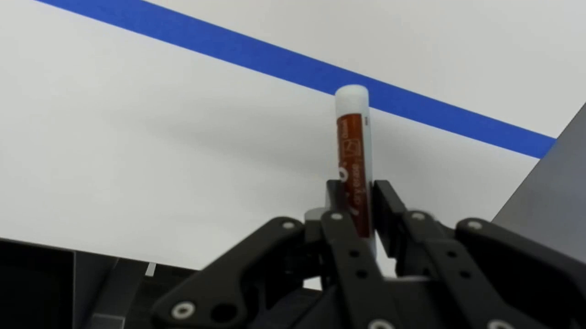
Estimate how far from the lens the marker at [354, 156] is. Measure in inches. 6.3 inches
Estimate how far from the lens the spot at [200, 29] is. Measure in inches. 10.2 inches
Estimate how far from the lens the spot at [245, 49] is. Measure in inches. 10.6 inches
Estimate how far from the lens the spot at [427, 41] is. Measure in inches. 10.9 inches
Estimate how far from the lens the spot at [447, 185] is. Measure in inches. 14.1 inches
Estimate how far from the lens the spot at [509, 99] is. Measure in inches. 12.2 inches
